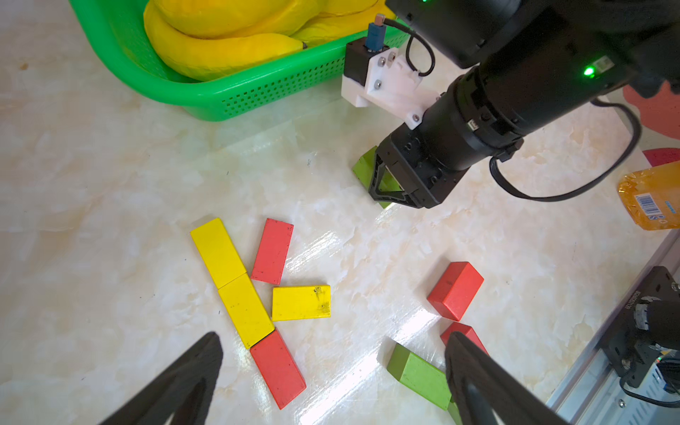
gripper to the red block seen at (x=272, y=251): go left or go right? left
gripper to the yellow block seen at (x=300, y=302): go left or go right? left
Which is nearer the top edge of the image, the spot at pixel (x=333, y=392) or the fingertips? the fingertips
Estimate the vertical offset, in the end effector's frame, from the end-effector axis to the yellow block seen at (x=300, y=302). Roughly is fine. 4 in down
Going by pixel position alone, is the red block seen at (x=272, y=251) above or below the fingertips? above
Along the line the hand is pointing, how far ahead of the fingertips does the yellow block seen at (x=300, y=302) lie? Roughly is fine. approx. 4 in
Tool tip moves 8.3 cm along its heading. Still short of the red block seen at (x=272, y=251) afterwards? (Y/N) Y
